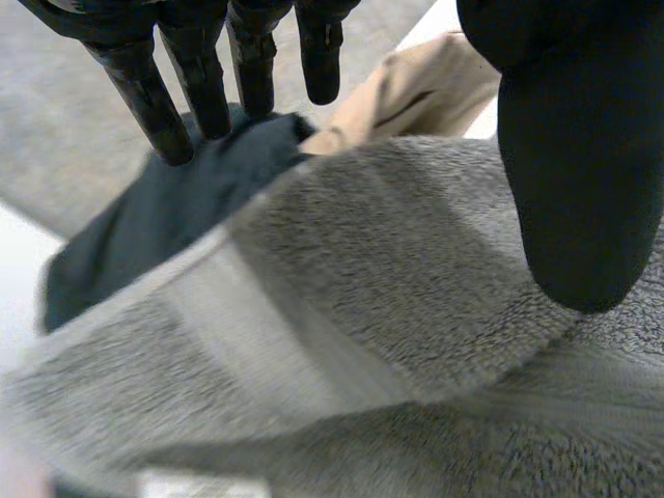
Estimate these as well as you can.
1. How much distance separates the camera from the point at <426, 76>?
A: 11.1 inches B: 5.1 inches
A: 11.1 inches
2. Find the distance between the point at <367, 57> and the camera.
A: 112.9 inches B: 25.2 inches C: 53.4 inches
B: 25.2 inches
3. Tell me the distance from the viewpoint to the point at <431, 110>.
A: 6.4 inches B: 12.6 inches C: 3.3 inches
B: 12.6 inches
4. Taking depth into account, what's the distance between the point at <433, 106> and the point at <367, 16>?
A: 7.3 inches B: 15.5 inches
B: 15.5 inches
